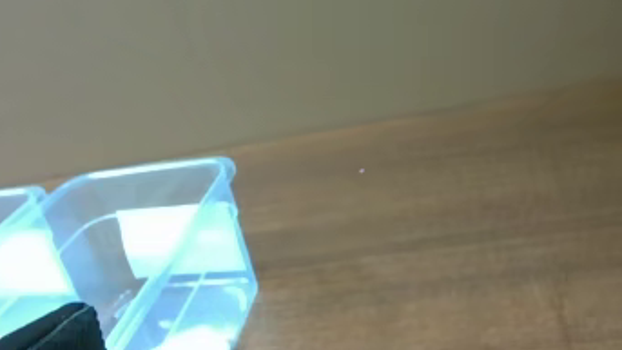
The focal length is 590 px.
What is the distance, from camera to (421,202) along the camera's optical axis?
47.4 cm

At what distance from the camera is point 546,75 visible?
22.53 inches

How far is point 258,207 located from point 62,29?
0.913 ft

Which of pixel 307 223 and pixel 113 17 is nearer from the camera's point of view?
pixel 307 223

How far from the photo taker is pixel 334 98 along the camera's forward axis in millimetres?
616

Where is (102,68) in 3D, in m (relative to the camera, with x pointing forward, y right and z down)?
(0.630, -0.213, -0.112)

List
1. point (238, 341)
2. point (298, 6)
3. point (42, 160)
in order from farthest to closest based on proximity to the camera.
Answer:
1. point (42, 160)
2. point (298, 6)
3. point (238, 341)

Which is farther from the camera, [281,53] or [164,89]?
[164,89]

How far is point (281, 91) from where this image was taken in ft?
2.028

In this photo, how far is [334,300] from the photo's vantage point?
0.402 meters

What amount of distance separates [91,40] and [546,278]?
19.30 inches

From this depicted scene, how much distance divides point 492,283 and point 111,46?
1.467ft

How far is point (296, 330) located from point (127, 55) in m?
0.366

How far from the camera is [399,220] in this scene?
462mm

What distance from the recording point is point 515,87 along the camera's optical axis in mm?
583

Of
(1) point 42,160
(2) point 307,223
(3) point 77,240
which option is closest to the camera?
(3) point 77,240

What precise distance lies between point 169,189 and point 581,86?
0.419 m

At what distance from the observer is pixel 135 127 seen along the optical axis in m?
0.662

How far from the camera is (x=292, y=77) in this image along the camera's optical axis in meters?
0.608

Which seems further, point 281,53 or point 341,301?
point 281,53

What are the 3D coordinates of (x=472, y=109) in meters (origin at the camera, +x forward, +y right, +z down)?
(0.596, 0.169, -0.068)

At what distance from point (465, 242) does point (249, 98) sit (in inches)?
11.93

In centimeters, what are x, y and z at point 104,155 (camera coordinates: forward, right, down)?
(68.5, -22.6, -2.4)
